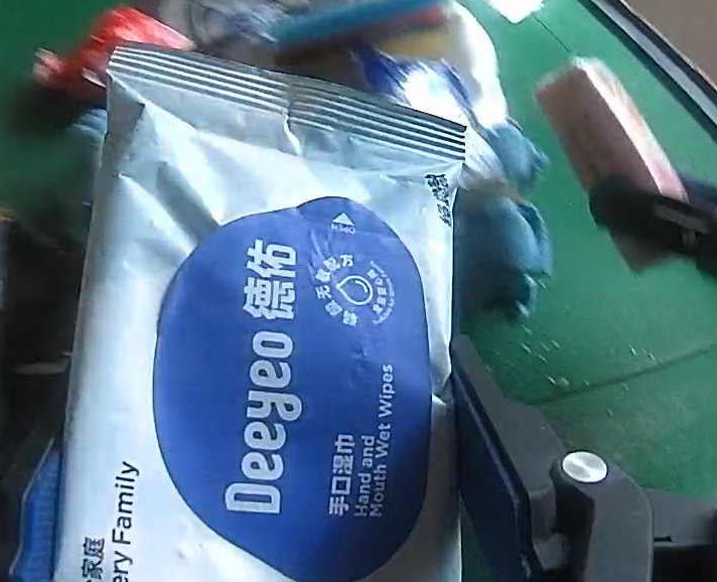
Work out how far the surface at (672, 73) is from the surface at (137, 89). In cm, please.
Roughly 63.5 cm in a straight line.
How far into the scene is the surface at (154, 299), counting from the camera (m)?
It's roughly 0.089 m from the lens.
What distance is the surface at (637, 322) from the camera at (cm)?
30.9 cm or so.
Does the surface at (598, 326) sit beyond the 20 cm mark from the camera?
yes
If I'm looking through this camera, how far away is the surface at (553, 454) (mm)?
Looks like 82 mm.
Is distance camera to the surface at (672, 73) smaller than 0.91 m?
yes
